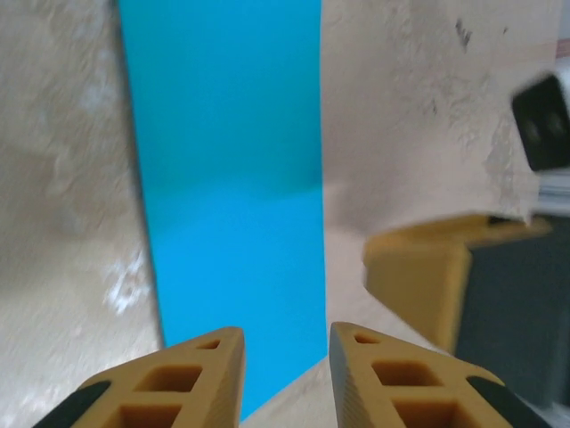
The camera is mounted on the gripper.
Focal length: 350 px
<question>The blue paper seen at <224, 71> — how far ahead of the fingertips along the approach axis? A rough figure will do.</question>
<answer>~8 cm.</answer>
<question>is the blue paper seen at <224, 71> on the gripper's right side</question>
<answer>No.</answer>
